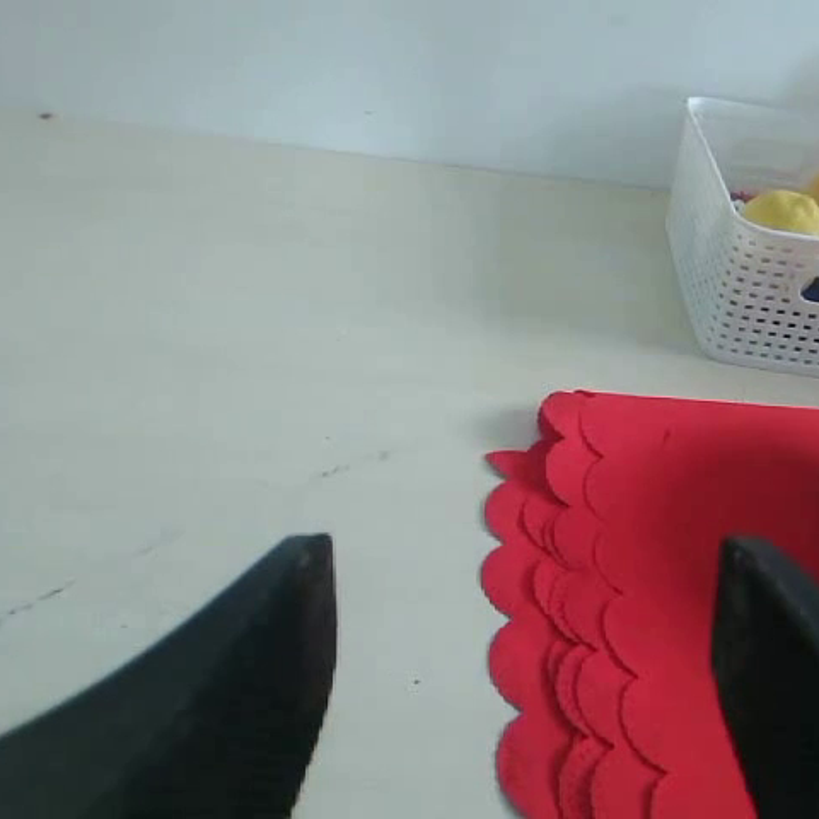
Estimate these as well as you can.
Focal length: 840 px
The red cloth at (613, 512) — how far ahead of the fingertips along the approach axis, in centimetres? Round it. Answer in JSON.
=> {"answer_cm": 22}
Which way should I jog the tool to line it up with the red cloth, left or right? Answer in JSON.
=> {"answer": "right"}
